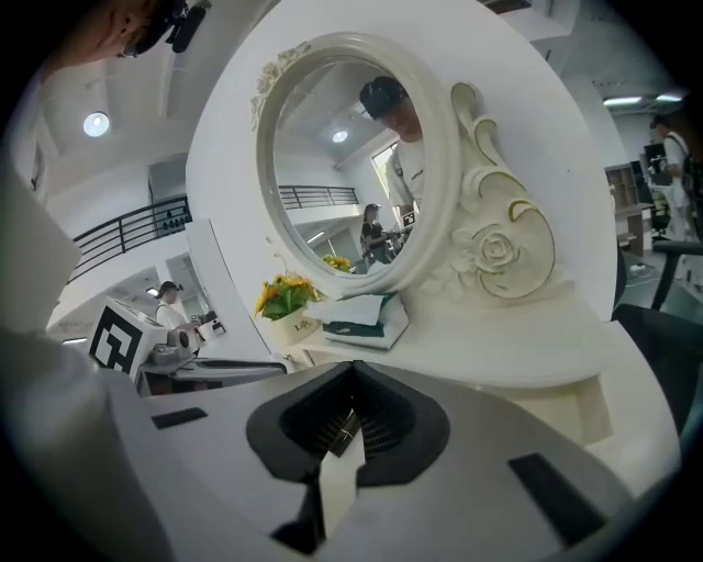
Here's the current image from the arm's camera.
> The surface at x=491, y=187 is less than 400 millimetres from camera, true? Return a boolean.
true
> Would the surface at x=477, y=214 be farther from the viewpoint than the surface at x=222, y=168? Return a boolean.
false
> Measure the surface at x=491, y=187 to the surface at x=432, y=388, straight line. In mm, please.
237 millimetres
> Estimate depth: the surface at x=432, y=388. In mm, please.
68 millimetres
